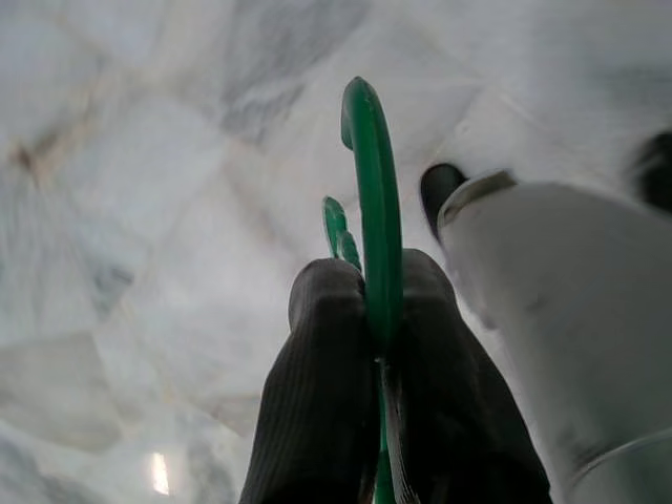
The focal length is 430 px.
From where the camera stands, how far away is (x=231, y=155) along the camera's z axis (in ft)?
2.070

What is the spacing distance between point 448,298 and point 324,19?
0.586m

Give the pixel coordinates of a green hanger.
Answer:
[373, 189]

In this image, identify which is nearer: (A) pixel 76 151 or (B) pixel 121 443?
(A) pixel 76 151

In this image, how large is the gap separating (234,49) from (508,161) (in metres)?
0.408

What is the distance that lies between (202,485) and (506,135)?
81.6 centimetres

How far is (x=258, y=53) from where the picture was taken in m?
0.589

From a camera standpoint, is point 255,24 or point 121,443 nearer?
point 255,24

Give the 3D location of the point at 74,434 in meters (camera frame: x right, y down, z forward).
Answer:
(-0.535, 0.369, 0.861)

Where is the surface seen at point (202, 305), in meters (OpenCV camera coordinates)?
(-0.224, 0.087, 0.704)

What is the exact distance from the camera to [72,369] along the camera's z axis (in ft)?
2.690

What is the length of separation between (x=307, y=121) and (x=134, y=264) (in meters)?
0.376

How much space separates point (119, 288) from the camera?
73.3 cm

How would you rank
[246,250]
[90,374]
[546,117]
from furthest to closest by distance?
[90,374]
[246,250]
[546,117]

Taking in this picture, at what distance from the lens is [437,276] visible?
0.252 feet

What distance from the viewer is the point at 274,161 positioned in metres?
0.622

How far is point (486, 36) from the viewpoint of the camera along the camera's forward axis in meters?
0.536

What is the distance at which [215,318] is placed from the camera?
70.5cm
